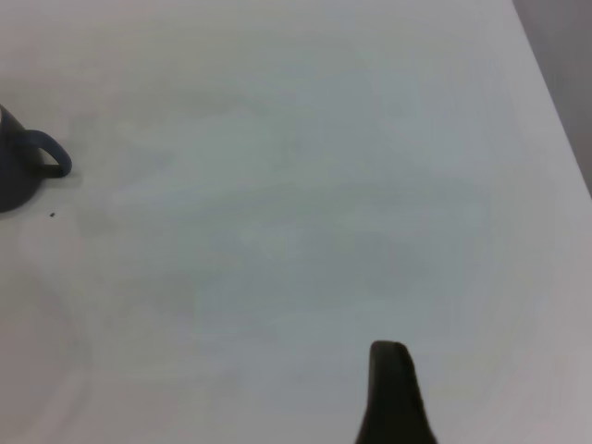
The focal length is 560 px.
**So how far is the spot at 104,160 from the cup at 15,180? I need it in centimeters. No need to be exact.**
The distance is about 8 cm.

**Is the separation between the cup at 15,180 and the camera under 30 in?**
Yes

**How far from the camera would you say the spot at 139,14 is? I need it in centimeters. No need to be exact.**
Somewhere near 68 cm.

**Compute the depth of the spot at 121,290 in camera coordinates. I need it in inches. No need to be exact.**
Its depth is about 20 in.

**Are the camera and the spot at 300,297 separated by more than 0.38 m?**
Yes

